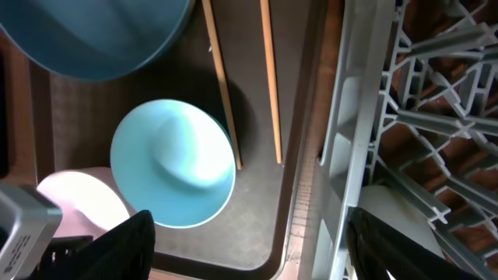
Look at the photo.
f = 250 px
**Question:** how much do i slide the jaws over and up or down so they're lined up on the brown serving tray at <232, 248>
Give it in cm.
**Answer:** 1.7 centimeters left; 16.0 centimeters down

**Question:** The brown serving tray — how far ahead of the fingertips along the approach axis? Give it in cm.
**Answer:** 13.5 centimeters

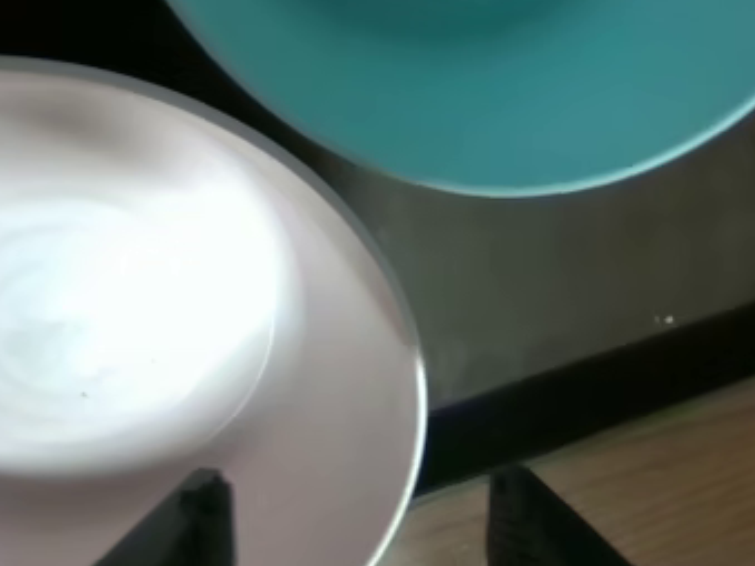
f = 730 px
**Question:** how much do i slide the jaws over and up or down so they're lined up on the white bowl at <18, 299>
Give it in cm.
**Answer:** 6.5 centimeters left; 0.1 centimeters up

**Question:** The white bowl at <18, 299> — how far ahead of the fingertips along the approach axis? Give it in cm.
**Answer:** 5.2 centimeters

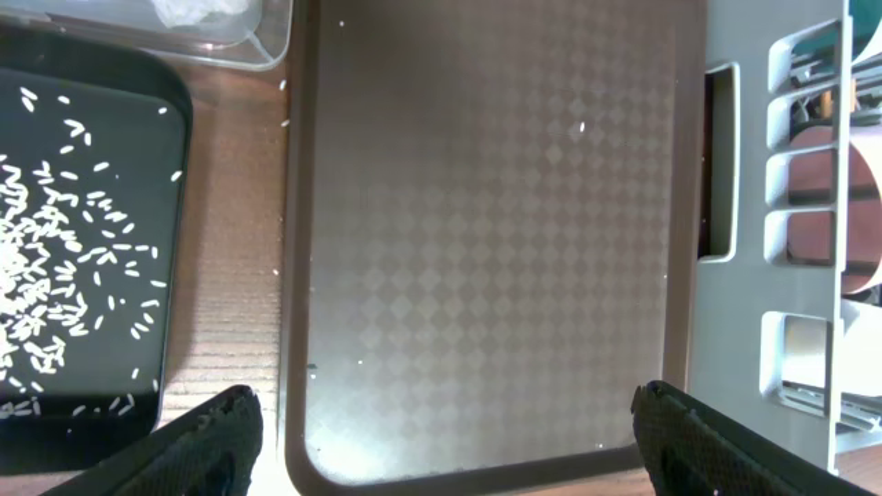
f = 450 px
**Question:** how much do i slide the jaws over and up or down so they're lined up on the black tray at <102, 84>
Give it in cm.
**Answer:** 17.1 centimeters left; 4.8 centimeters up

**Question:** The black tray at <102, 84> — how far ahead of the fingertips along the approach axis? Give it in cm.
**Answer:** 16.4 centimeters

